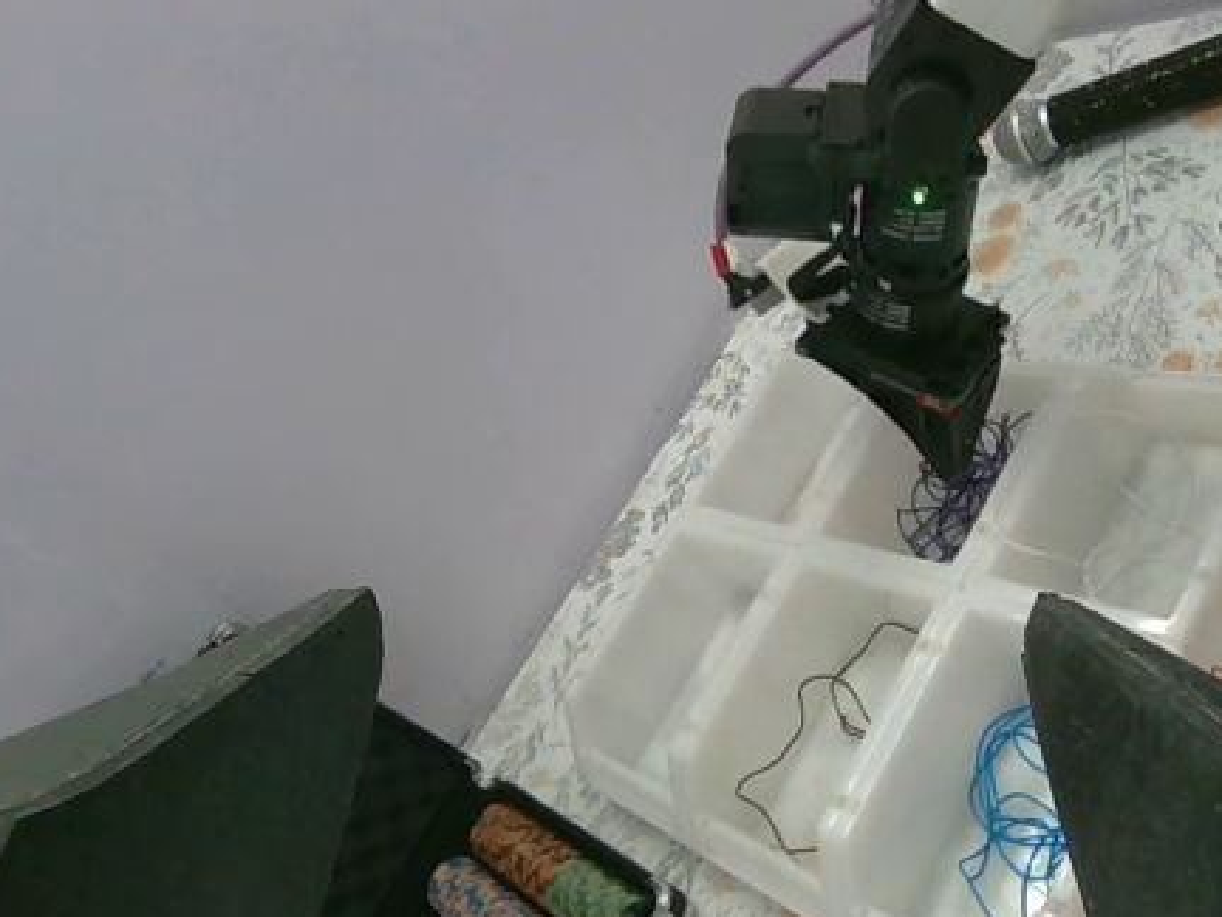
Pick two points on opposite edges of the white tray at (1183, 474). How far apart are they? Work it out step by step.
Real span ≈ 34.5 cm
Edge pixels: (799, 912), (1054, 366)
Span in pixels = √((1054 − 799)² + (912 − 366)²) = 603 px
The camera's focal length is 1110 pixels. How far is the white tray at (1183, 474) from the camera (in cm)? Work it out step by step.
Depth = focal length × real span ÷ span in pixels = 1110 × 34.5 ÷ 603 = 63.5 cm
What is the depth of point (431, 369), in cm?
84.0
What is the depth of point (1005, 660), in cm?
57.3
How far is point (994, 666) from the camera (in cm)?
57.1
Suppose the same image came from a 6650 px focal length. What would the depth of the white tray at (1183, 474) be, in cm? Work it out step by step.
Depth = focal length × real span ÷ span in pixels = 6650 × 34.5 ÷ 603 = 380.5 cm
